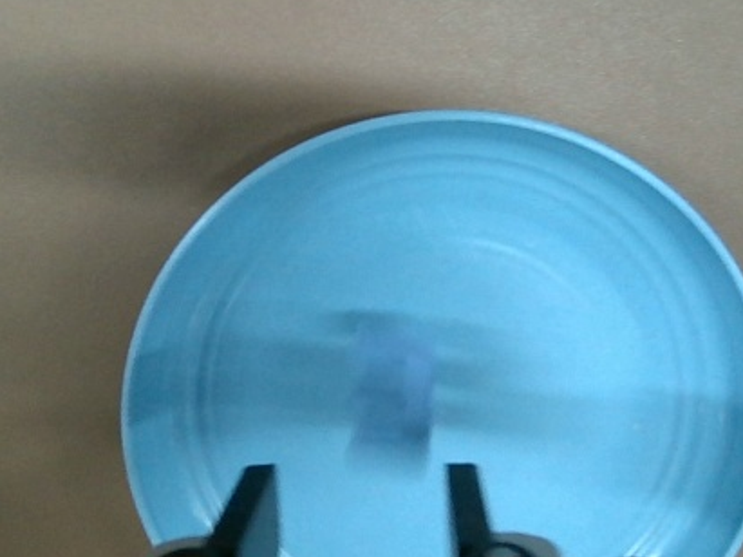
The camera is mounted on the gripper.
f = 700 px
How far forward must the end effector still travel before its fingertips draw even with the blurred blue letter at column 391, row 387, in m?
0.064 m along the approach axis.
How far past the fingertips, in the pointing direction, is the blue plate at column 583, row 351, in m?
Estimated 0.063 m.
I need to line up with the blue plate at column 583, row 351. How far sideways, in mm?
68 mm right.
